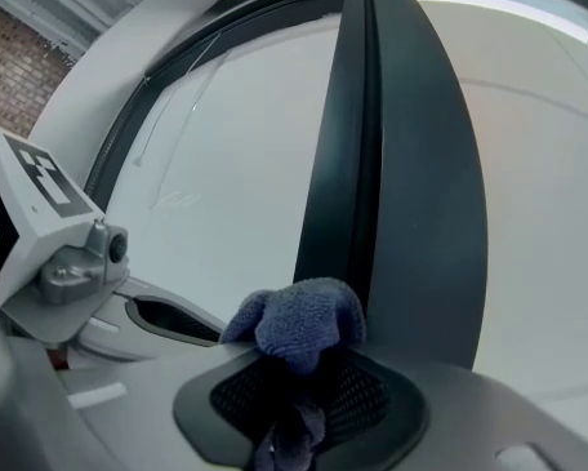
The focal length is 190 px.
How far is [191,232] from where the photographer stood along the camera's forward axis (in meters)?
0.305

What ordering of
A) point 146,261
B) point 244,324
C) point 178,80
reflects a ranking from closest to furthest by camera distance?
point 244,324 → point 146,261 → point 178,80

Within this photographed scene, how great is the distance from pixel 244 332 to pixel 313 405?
0.173 feet

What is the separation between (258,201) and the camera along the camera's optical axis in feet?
0.857

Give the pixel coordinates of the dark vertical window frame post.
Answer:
(390, 146)

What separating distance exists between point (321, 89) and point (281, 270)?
284 mm

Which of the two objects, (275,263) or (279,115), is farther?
(279,115)

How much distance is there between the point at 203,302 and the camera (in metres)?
0.262

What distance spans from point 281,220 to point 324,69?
28.6cm

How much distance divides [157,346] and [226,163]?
29.7cm

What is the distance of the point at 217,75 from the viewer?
44.4 centimetres

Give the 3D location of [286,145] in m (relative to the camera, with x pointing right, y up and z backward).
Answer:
(-0.011, 0.129, -0.267)

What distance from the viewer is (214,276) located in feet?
0.863

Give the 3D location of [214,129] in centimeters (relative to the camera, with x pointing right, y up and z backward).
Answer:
(-16.1, 21.3, -35.7)

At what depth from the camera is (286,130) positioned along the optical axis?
274 millimetres

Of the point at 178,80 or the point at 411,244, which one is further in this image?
the point at 178,80

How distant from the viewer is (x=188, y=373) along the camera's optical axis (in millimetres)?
53

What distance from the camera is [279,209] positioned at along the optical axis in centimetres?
24.4

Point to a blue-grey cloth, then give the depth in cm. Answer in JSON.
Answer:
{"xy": [295, 318], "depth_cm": 7.6}
